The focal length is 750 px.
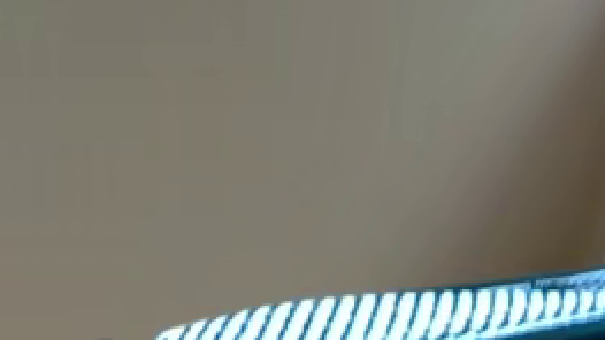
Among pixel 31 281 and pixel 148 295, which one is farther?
pixel 148 295

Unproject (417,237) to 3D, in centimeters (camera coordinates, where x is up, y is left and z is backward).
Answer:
(-6.7, -11.0, -79.8)

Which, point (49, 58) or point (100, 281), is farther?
point (100, 281)

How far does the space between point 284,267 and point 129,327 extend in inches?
6.11

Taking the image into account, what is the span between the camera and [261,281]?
69.4 cm

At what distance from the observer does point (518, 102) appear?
78.7cm

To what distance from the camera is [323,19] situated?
590mm

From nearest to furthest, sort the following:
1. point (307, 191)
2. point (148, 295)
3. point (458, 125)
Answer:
point (148, 295), point (307, 191), point (458, 125)

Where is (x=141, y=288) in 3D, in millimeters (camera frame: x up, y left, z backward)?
(-98, 133, -612)

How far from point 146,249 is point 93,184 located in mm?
84

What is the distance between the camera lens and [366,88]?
0.66 m

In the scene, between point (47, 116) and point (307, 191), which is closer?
point (47, 116)

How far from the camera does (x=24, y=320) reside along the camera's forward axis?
55.6 centimetres

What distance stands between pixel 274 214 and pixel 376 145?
11.2 cm

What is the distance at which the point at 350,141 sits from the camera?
2.209 ft

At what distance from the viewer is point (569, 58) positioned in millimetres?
799

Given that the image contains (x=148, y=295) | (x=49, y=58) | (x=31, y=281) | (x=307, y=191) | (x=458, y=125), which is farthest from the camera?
(x=458, y=125)

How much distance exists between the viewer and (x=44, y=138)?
0.49m

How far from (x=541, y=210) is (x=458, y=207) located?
134 millimetres

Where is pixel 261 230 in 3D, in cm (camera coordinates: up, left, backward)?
(-5.3, 3.8, -66.2)

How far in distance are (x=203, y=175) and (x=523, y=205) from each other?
0.42 m

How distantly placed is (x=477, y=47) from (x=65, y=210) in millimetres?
399

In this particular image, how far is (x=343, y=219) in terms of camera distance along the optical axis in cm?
71.8
